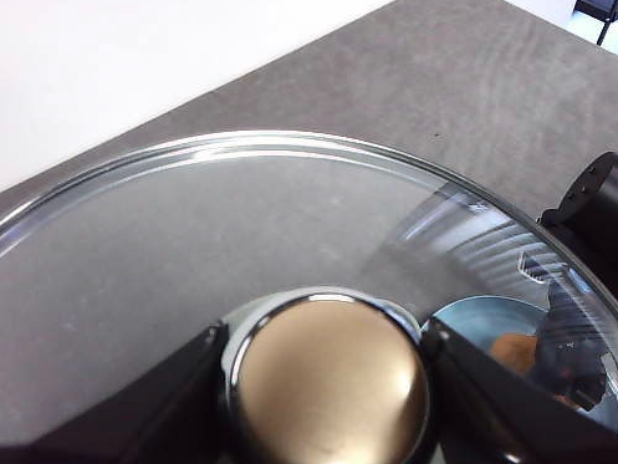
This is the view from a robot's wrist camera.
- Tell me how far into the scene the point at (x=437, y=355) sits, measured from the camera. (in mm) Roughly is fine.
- 111 mm
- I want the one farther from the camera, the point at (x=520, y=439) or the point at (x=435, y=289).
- The point at (x=435, y=289)
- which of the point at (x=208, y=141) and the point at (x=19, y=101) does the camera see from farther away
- The point at (x=19, y=101)
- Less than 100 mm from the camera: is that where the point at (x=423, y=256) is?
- No
